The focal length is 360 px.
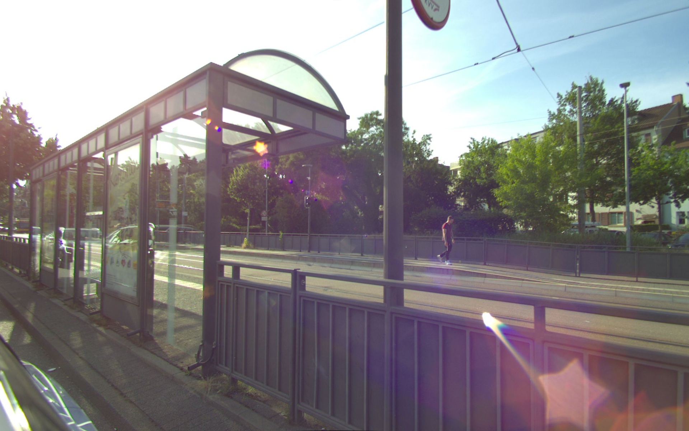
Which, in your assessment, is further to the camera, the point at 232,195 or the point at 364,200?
the point at 364,200

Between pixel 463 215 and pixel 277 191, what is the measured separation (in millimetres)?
32019

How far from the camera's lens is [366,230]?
33720 millimetres

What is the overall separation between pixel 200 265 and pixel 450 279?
33.7ft

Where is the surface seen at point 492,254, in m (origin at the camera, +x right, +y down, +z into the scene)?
(5.54, 1.40, 12.90)

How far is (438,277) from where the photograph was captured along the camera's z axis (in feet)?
36.4

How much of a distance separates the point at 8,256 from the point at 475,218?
23.1 m

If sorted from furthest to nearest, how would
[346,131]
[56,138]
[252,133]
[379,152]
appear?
[56,138], [252,133], [346,131], [379,152]

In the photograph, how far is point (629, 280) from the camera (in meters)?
10.2

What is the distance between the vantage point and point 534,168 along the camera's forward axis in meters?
23.2

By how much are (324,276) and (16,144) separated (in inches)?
494

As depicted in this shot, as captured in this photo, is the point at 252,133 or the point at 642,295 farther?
the point at 642,295

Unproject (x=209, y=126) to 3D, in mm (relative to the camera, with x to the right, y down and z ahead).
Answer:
(-1097, -716, 3023)

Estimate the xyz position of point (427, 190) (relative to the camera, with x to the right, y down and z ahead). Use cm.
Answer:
(781, -202, 3178)

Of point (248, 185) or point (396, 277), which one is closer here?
point (396, 277)

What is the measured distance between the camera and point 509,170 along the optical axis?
23.8 meters

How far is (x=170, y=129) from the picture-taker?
3538mm

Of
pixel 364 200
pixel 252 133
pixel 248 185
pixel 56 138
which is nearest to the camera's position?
pixel 252 133

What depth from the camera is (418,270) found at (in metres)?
11.7

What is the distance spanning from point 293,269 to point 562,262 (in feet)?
30.4

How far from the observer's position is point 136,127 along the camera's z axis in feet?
13.4

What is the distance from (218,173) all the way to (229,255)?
1692 cm

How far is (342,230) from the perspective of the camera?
32654mm
